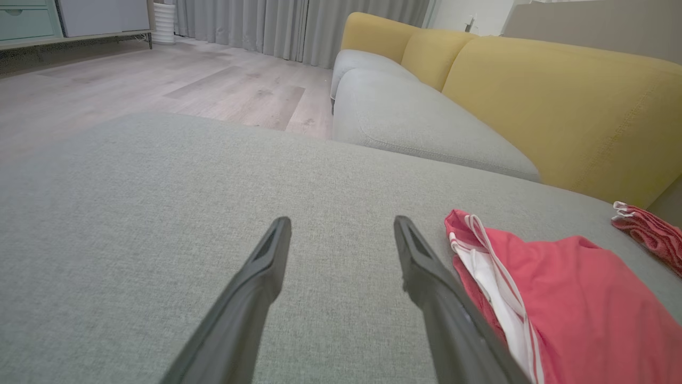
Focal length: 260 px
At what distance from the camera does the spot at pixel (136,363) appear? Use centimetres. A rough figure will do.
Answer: The spot at pixel (136,363) sits about 15 centimetres away.
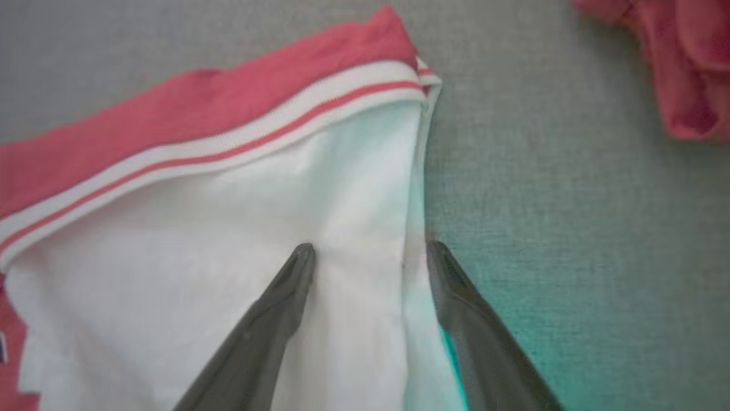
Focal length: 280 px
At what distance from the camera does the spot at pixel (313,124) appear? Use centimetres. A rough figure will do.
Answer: The spot at pixel (313,124) sits about 10 centimetres away.
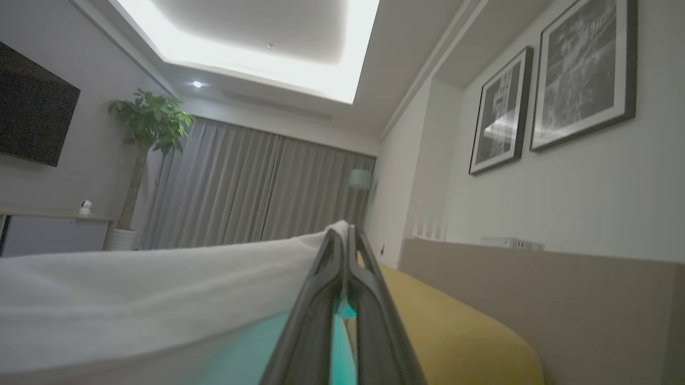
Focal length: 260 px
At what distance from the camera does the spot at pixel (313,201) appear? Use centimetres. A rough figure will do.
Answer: The spot at pixel (313,201) sits about 381 centimetres away.
